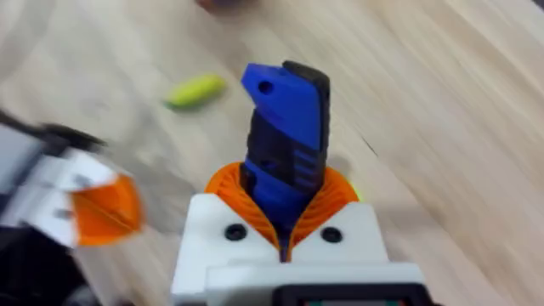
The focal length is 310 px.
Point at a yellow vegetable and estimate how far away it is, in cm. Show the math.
Position in the image: (201, 88)
Endpoints: (191, 80), (199, 102)
Size in the image = sqrt((199 - 191)^2 + (102 - 80)^2) = 23 px
Real size: about 3.5 cm
Distance from the camera = focal length * real size / size in the image = 310 * 3.5 / 23 = 47.2 cm
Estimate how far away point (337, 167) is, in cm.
44.2
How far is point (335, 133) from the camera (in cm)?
45.0
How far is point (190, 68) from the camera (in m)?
0.50
